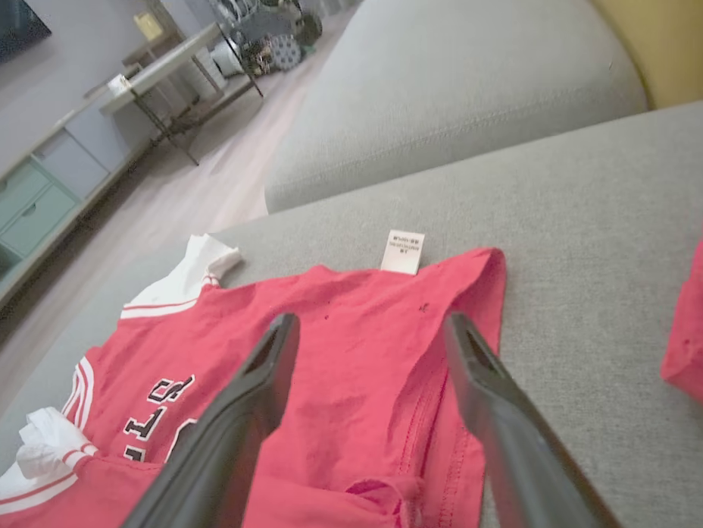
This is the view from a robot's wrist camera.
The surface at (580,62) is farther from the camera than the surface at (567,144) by 13.4 cm.
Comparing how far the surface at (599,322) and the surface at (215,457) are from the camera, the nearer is the surface at (215,457).
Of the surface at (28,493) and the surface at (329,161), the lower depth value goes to the surface at (28,493).
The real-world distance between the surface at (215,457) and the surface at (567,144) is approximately 34.8 cm.
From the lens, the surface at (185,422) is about 27.5 cm away.
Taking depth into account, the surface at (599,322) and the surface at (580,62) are 39.7 cm apart.
